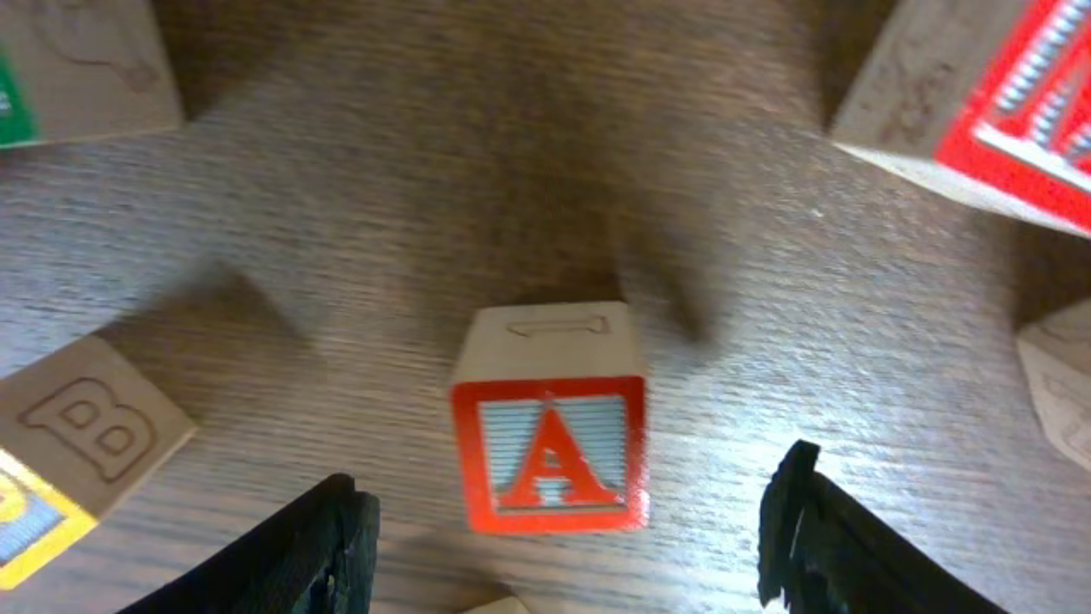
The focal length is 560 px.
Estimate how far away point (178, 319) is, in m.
0.116
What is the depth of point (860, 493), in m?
0.127
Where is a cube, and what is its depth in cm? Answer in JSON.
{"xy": [548, 389], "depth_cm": 8.4}
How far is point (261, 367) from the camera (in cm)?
12.0
